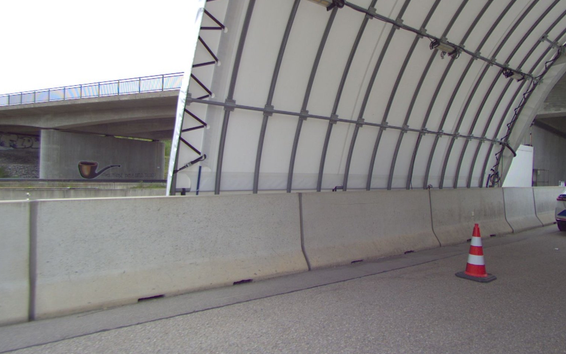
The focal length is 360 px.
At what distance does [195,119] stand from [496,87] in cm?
801

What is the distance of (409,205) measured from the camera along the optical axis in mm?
7357

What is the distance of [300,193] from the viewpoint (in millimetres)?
6140

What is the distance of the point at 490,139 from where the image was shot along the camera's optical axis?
33.5 feet

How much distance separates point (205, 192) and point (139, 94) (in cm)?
2518

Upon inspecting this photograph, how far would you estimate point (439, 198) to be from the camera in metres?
8.02

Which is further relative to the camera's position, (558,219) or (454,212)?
(558,219)

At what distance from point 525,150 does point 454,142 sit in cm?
965

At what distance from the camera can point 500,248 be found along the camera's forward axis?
753 cm

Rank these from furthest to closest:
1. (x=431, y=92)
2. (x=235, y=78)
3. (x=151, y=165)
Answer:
(x=151, y=165)
(x=431, y=92)
(x=235, y=78)

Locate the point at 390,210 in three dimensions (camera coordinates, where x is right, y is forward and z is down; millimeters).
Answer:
(2050, 7024, 614)

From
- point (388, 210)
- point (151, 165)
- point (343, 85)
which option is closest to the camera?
point (343, 85)

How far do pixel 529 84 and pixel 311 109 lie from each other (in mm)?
7416

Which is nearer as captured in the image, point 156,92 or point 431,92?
point 431,92

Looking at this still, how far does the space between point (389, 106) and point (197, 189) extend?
429cm

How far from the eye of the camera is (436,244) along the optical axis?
24.6 feet

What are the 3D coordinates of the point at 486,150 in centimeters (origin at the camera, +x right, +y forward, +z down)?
(579, 1053, -72)

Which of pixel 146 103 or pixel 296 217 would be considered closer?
pixel 296 217

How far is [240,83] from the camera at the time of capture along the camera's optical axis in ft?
17.6

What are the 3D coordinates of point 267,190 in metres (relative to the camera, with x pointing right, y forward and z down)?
(-0.27, 6.39, 0.22)

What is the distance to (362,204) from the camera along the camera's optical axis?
21.6ft

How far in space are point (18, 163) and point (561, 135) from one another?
57.8 metres

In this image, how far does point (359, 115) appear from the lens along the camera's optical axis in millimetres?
7007
